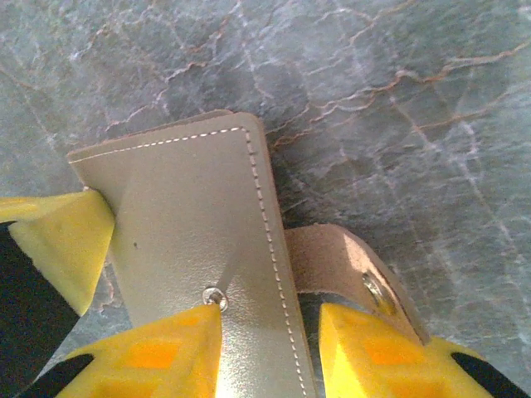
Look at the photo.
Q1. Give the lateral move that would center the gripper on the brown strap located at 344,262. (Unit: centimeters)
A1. right by 2.0 cm

